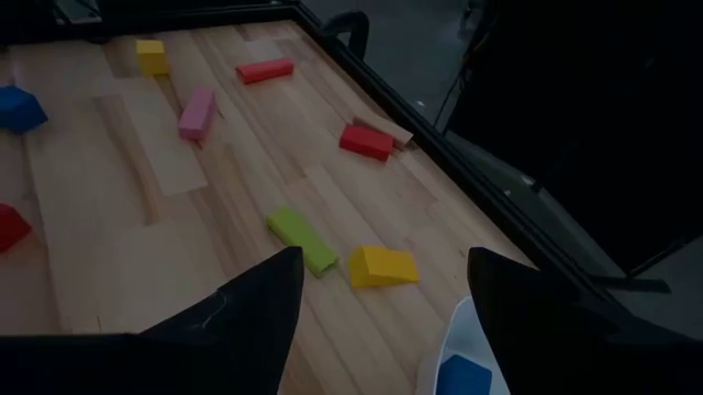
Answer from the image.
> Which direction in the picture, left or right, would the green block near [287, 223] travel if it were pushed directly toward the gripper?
right
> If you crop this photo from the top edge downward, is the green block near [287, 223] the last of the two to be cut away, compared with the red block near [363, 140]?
yes
